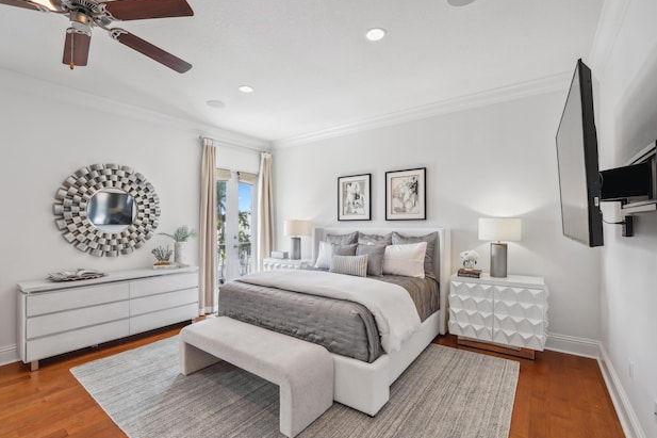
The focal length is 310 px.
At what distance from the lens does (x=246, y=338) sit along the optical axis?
238 cm

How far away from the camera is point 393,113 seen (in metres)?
4.22

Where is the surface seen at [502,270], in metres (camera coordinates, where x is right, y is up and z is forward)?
(1.79, -0.53, 3.26)

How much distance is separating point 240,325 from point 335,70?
8.24ft

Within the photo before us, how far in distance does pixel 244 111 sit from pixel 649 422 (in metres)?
4.45

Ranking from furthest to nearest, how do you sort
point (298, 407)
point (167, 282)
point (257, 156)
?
point (257, 156) > point (167, 282) > point (298, 407)

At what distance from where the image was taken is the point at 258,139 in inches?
215

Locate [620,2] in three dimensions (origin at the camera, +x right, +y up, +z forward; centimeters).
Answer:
(184, 136, 202)

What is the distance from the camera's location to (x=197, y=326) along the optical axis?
2.68 metres

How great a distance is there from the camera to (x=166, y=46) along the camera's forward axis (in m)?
2.57

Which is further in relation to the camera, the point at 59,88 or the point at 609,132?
the point at 59,88

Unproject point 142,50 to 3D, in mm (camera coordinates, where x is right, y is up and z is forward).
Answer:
(-1198, 1080, 2001)

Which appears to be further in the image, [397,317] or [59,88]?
[59,88]

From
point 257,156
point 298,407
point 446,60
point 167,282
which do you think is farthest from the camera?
point 257,156

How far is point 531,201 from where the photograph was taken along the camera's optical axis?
3.38 metres

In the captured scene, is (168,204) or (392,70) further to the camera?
(168,204)

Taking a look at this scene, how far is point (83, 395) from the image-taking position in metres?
2.38

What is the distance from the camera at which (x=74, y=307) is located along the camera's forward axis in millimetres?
3024

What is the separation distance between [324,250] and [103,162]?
287cm

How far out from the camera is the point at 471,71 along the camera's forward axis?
10.1ft

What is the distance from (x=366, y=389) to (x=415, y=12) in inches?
102

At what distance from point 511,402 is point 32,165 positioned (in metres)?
4.81

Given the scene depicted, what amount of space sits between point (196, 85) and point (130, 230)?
196 centimetres
